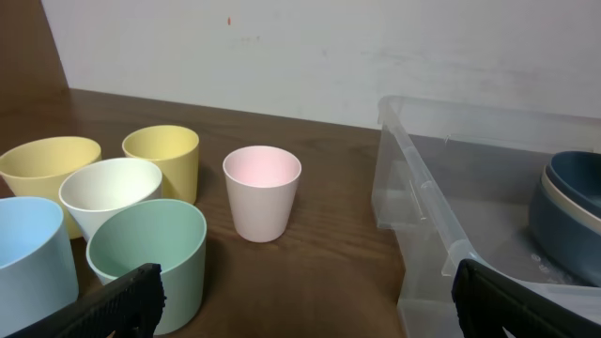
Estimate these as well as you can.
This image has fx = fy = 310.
Q: Is the part of the container @ (464, 154) lost if only the right half of the frame is kept? Answer in JSON.
A: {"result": "no"}
Q: Trimming the picture from its right side, which would disappear sooner: the white cup @ (117, 182) or the pink cup @ (261, 168)? Answer in JSON.
A: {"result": "the pink cup"}
Q: Cropping steadily from the left border, which object starts losing pixels first: the white cup @ (117, 182) or the pink cup @ (261, 168)? Answer in JSON.
A: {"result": "the white cup"}
Q: Suppose a sheet of paper hides the photo's right half. Would most of the green cup @ (155, 233) be hidden? Answer in JSON.
A: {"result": "no"}
Q: If objects in the photo were listed from top to bottom, which of the green cup @ (155, 233) or the white cup @ (117, 182) would come later? Answer in JSON.
A: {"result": "the green cup"}
